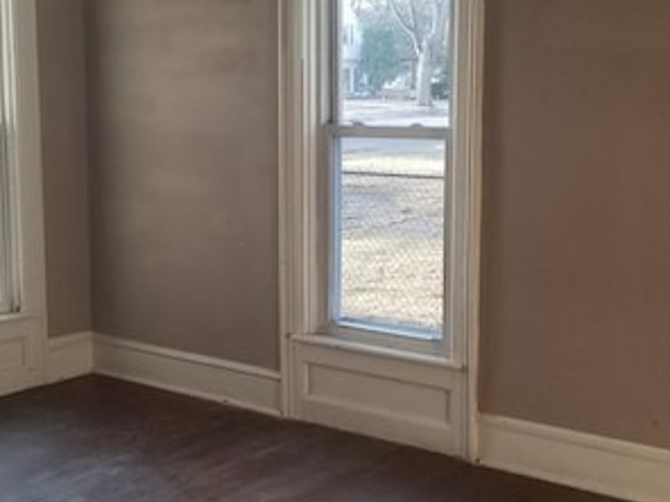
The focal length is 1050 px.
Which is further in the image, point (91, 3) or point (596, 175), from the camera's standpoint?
point (91, 3)

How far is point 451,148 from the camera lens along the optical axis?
13.1ft

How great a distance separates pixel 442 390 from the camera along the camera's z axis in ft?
13.6

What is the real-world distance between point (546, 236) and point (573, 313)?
0.29 m

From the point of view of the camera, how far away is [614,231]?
3652 millimetres

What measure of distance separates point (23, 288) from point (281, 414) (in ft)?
4.64

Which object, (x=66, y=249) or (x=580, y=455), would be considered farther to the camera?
(x=66, y=249)

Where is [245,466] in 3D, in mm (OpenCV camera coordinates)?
(-344, 829, 4043)

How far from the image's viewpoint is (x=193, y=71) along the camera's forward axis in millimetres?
4780

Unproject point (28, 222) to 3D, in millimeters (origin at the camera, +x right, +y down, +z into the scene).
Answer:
(-1458, -135, 4955)

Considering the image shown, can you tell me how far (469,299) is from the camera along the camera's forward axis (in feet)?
13.1

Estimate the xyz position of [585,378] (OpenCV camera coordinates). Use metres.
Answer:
(0.89, 0.45, 3.79)

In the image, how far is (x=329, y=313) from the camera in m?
4.58

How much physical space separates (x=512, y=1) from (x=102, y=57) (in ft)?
7.26

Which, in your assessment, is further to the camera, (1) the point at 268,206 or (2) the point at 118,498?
(1) the point at 268,206

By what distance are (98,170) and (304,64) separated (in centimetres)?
139

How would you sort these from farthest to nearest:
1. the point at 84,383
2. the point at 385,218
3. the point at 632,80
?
the point at 84,383 > the point at 385,218 > the point at 632,80

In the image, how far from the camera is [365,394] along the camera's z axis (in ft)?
14.4

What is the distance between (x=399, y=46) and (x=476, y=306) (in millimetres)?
1072

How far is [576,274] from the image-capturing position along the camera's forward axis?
3.76 m

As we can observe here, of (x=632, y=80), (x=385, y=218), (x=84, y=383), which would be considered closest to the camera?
(x=632, y=80)

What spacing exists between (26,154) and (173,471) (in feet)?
5.88

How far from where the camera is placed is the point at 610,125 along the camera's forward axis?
11.9 feet
